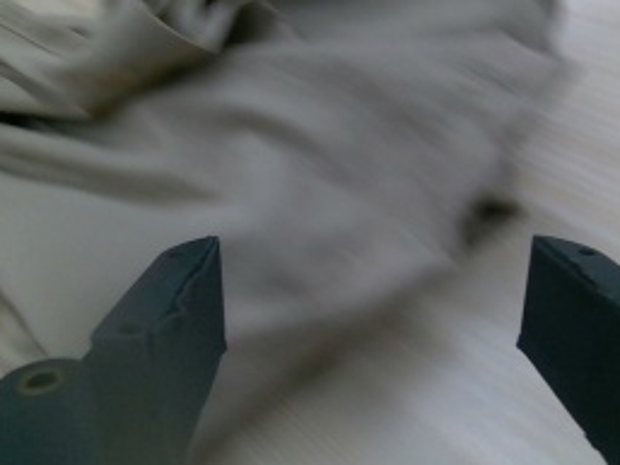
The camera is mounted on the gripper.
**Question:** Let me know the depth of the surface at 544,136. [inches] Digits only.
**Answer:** 8.7

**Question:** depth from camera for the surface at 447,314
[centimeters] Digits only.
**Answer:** 17.9

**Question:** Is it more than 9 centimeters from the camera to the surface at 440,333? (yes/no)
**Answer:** Yes.

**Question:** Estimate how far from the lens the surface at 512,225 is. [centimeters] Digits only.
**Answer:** 19.7

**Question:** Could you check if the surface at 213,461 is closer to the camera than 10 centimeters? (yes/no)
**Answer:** No.

